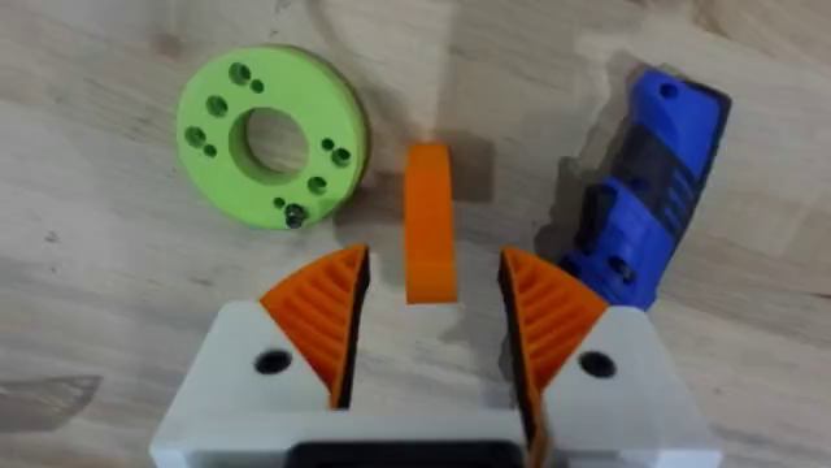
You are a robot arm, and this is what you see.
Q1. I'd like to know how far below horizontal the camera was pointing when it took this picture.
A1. About 64°.

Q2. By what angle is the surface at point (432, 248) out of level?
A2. About 52°.

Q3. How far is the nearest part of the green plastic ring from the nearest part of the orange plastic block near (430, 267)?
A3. About 21 mm.

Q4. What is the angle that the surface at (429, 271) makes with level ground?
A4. About 30°.

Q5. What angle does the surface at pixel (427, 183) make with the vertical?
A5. About 18°.

